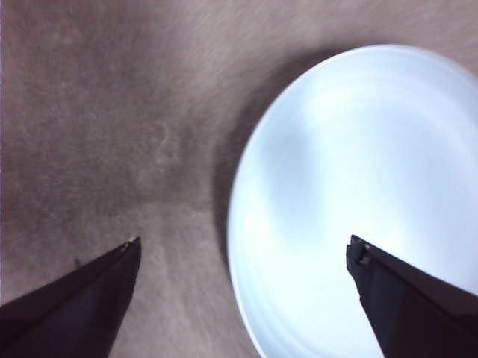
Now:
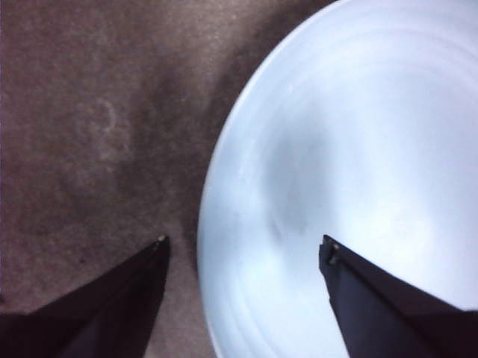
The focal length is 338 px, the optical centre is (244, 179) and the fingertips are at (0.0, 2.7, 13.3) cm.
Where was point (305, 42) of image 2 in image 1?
[304, 87]
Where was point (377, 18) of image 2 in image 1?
[358, 70]
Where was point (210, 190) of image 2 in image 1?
[235, 188]
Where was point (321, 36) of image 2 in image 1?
[316, 83]
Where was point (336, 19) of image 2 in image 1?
[328, 71]
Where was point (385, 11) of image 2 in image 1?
[364, 66]
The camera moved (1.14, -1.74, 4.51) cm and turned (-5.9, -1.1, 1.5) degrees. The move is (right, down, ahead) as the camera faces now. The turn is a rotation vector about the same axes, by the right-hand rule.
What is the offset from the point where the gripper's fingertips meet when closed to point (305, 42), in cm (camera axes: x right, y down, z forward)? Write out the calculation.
Match in image 1: (304, 87)
Lens distortion: small
Without the rotation = (304, 87) rotated by (5.9, 1.1, -1.5) degrees = (310, 46)
Disparity in x = 310 − 305 = 5 px, too small to triangulate
Depth by eye ≈ 12.5 cm
Right of the camera = (x − centre x) × depth / focal length = (305 − 244) × 12.5 / 338 = 2.3 cm
Down from the camera = (y − centre y) × depth / focal length = (42 − 179) × 12.5 / 338 = -5.1 cm
From the fingertips = (right, down, depth) − fingertips = (2.3, -5.1, 12.5) − (0.0, 2.7, 13.3) = (2.3, -7.8, -0.8) cm
Between the fingers? no
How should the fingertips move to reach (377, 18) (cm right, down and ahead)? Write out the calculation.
Match in image 1: (358, 70)
Lens distortion: small, but there's too little parallax to triangulate reliably
Depth by eye ≈ 13.3 cm
Right of the camera = (x − centre x) × depth / focal length = (377 − 244) × 13.3 / 338 = 5.2 cm
Down from the camera = (y − centre y) × depth / focal length = (18 − 179) × 13.3 / 338 = -6.3 cm
From the fingertips = (right, down, depth) − fingertips = (5.2, -6.3, 13.3) − (0.0, 2.7, 13.3) = (5.2, -9.0, 0.0) cm
Between the fingers? no
